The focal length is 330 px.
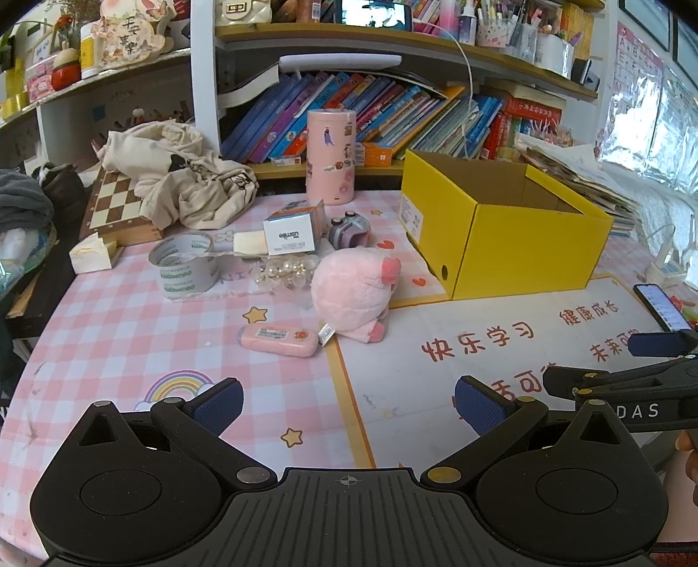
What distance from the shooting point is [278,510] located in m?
0.050

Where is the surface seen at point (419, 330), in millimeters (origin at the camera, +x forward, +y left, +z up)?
(321, -68, -29)

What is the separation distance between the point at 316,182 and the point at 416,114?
0.305m

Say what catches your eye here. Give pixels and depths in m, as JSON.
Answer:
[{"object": "pink plush toy", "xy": [354, 297], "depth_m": 0.271}, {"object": "chessboard", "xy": [116, 205], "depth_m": 0.409}, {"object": "pearl hair clip", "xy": [286, 273], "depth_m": 0.345}, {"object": "tape roll", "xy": [186, 266], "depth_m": 0.321}, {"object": "beige cloth", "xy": [183, 183], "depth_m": 0.442}, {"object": "small white carton", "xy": [292, 233], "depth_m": 0.339}]

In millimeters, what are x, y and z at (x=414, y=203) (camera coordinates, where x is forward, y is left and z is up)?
(441, -90, 138)

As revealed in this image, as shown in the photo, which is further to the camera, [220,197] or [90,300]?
[220,197]

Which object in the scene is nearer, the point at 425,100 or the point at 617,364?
the point at 617,364

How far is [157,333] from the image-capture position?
0.297 m

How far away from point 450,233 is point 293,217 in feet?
0.563

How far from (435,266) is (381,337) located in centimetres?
14.1

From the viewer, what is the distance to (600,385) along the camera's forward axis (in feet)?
0.390

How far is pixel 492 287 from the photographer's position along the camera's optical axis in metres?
0.358

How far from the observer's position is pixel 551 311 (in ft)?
1.161

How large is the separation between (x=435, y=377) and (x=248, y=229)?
13.92 inches

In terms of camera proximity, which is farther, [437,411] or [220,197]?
[220,197]

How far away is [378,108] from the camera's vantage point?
60.0cm

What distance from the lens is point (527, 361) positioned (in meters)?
0.292

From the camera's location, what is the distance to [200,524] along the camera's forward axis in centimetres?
4.3
